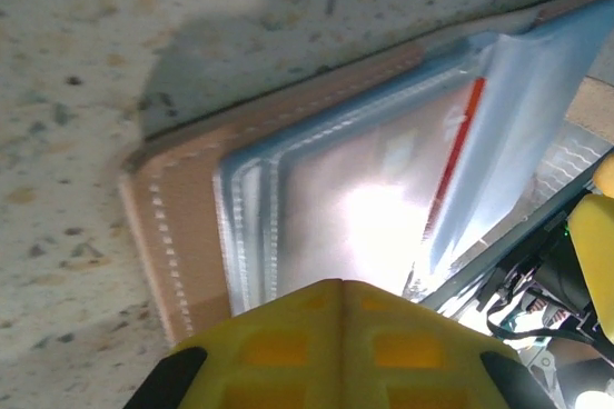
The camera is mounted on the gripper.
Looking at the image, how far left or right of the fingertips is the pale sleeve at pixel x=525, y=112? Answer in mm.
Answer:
From here, 56 millimetres to the right.
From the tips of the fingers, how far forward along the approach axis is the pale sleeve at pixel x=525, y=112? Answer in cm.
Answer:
Roughly 5.7 centimetres ahead of the tips.
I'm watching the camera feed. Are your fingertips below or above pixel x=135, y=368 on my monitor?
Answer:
In the image, the fingertips are above pixel x=135, y=368.
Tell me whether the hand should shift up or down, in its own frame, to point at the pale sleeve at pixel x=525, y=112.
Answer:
The gripper should go up.
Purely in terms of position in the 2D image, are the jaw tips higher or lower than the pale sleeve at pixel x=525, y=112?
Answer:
In the 2D image, the jaw tips appear lower than the pale sleeve at pixel x=525, y=112.
